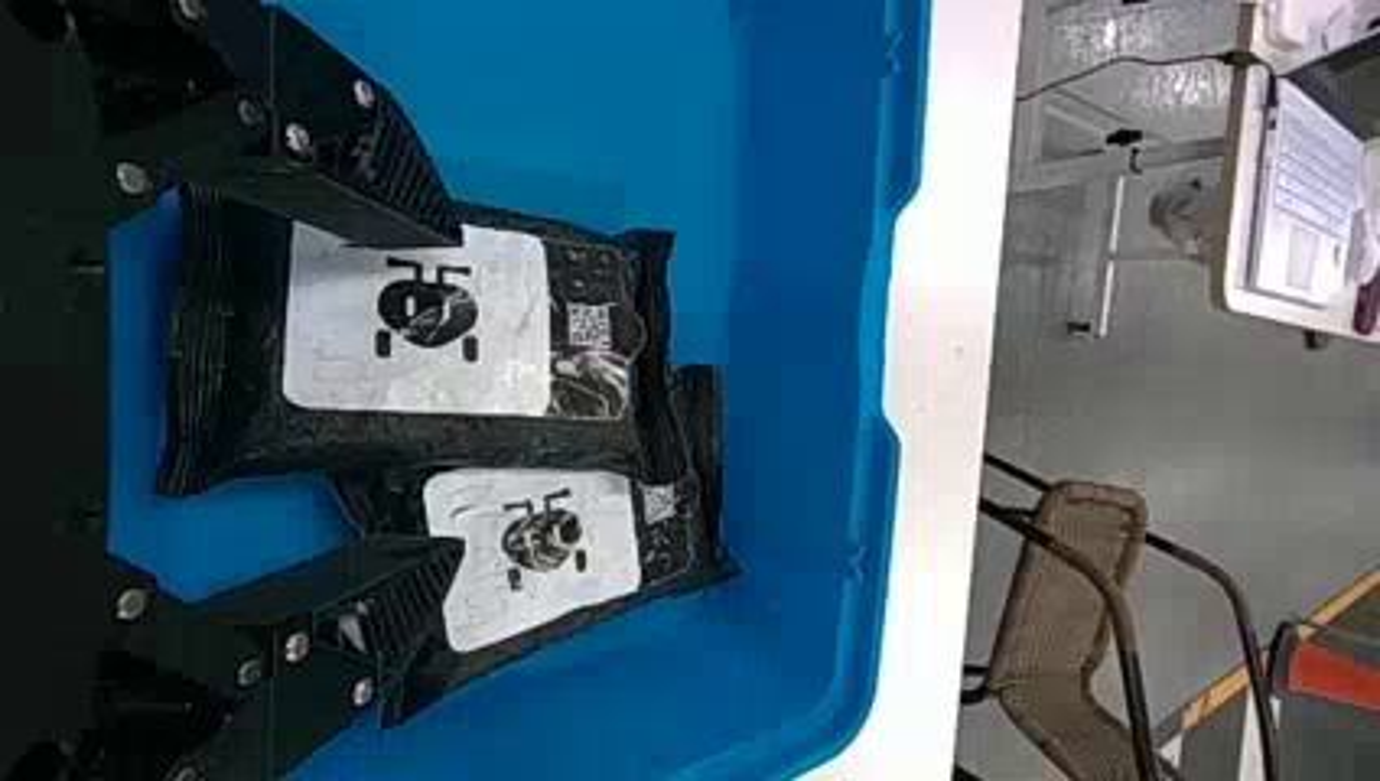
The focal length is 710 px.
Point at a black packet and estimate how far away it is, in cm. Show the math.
Position in the image: (388, 356)
Endpoints: (175, 340), (639, 368)
Apparent size = sqrt((639 - 175)^2 + (368 - 340)^2) = 465 px
True size: about 12.2 cm
Distance = focal length * true size / apparent size = 710 * 12.2 / 465 = 18.6 cm
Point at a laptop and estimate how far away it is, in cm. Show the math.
Position in the image: (1326, 115)
Endpoints: (1300, 302), (1331, 53)
Apparent size = sqrt((1331 - 1300)^2 + (302 - 53)^2) = 251 px
True size: about 31.3 cm
Distance = focal length * true size / apparent size = 710 * 31.3 / 251 = 88.5 cm
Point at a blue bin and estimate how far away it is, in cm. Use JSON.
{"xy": [707, 118], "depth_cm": 28.3}
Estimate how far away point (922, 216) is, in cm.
37.6
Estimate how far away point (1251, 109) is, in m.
0.78
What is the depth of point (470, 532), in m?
0.21
